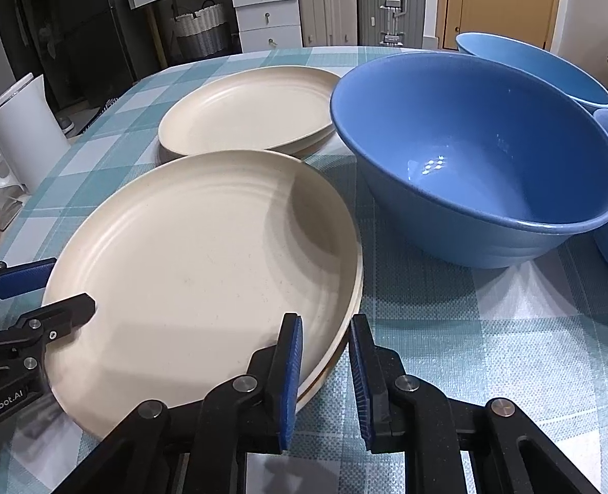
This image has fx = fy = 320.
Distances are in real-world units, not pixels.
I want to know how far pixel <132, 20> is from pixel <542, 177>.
2.400 metres
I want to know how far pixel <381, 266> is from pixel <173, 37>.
2.344 metres
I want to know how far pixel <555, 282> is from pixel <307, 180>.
0.189 metres
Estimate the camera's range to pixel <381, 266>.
0.194 metres
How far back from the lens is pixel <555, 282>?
0.167 metres
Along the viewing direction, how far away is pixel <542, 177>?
0.180 metres
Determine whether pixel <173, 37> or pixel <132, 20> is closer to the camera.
Pixel <132, 20>
